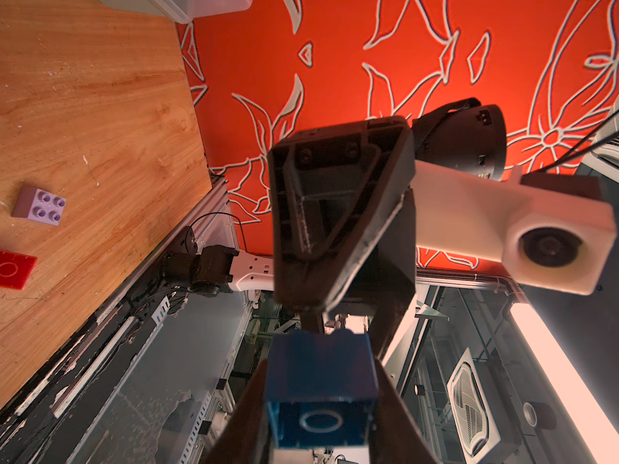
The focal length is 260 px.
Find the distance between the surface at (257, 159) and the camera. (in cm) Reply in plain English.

The surface at (257, 159) appears at a camera distance of 73.4 cm.

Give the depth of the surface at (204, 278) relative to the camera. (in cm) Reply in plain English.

From the viewpoint of this photo, the surface at (204, 278) is 50.9 cm away.

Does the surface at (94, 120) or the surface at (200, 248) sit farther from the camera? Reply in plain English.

Out of the surface at (94, 120) and the surface at (200, 248), the one further from the camera is the surface at (200, 248).

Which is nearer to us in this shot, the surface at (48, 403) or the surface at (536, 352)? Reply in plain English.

Between the surface at (48, 403) and the surface at (536, 352), the one closer to the camera is the surface at (48, 403).

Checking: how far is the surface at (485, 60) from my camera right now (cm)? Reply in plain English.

Seen from the camera, the surface at (485, 60) lies at a depth of 53.0 cm.

